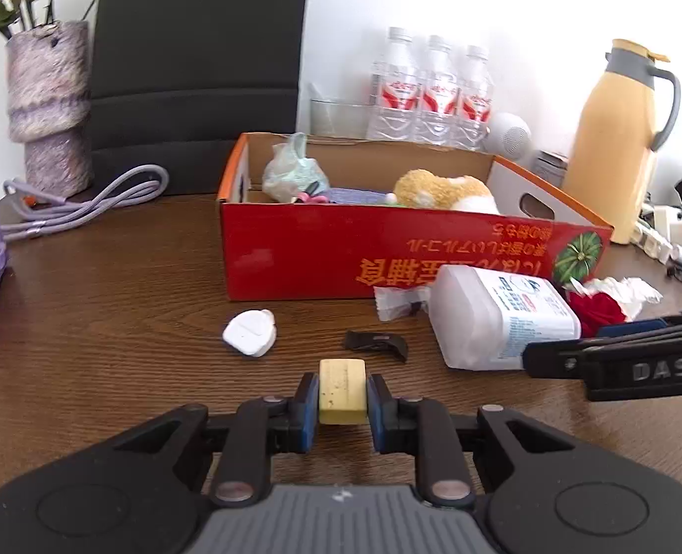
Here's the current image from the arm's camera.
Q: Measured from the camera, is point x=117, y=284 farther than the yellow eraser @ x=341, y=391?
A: Yes
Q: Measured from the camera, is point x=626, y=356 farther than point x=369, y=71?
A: No
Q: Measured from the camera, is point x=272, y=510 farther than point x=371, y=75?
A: No
